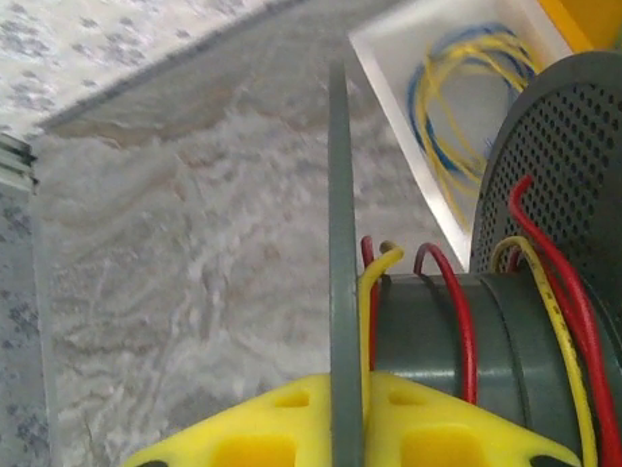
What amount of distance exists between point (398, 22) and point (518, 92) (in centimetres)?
10.1

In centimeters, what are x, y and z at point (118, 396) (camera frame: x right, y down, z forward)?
(-16.6, 14.0, 47.2)

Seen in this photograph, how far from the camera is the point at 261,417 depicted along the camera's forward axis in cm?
7.7

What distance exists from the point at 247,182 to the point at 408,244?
156 mm

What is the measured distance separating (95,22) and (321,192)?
0.863ft

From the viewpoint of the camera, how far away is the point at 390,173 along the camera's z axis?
0.425 m

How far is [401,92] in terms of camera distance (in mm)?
389

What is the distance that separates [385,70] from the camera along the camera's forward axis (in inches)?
14.92

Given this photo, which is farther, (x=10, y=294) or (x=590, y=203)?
(x=10, y=294)

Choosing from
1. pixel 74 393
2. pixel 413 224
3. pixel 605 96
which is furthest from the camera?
pixel 74 393

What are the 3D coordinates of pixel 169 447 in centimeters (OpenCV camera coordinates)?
(-1.8, 2.7, 7.0)

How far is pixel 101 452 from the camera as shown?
1.528 ft

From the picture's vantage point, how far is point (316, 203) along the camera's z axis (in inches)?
17.49

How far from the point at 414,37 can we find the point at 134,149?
301 mm

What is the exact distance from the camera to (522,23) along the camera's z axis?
344 mm

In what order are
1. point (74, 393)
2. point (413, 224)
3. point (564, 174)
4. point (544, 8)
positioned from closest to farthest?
point (564, 174) → point (544, 8) → point (413, 224) → point (74, 393)

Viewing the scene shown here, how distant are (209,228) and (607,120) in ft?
1.285

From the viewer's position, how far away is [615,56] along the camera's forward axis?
0.113 metres

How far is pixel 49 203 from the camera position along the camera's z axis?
1.821ft

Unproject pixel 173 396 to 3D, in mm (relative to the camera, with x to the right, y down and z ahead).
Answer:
(-114, 135, 453)

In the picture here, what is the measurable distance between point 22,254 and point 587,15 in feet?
1.981

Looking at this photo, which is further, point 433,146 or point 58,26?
point 58,26

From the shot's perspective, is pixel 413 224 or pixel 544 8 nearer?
pixel 544 8
